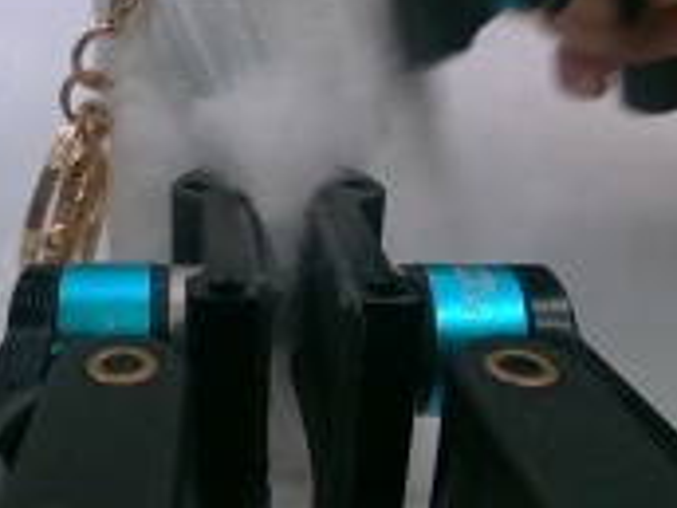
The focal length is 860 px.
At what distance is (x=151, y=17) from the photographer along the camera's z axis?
5.32 inches

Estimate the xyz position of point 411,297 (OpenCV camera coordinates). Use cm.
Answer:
(0.7, 0.4, 8.7)

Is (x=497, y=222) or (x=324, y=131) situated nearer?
(x=324, y=131)

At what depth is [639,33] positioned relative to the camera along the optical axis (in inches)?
10.60

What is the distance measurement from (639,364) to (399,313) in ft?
0.684

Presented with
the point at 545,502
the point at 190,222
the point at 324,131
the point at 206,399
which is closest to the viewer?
the point at 545,502

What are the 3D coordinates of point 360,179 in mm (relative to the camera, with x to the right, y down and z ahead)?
(3, -11, 126)

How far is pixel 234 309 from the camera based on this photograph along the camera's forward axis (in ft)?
0.276

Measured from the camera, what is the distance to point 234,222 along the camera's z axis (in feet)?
0.332

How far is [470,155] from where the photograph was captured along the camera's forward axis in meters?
0.372

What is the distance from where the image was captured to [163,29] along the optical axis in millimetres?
134

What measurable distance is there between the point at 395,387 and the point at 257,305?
0.016 m

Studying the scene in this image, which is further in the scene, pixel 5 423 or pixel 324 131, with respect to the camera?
pixel 324 131

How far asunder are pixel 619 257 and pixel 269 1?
0.729 feet

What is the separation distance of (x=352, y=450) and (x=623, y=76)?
232 mm

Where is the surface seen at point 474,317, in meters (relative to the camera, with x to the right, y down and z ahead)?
(0.013, 0.006, 0.090)

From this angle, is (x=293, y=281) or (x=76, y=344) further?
(x=293, y=281)

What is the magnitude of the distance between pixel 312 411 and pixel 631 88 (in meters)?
0.225

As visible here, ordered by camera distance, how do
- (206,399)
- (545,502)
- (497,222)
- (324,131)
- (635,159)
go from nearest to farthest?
1. (545,502)
2. (206,399)
3. (324,131)
4. (497,222)
5. (635,159)

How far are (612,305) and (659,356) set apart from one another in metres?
0.024

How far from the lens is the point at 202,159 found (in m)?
0.130

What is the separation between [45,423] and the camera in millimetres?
64

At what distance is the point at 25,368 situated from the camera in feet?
0.258
